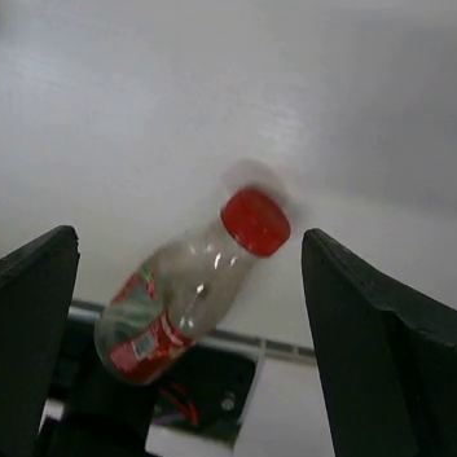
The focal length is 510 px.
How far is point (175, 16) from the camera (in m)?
0.260
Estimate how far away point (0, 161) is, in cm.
31.7
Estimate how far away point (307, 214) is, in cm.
31.2
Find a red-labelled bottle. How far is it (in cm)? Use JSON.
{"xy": [183, 291], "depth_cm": 31.4}
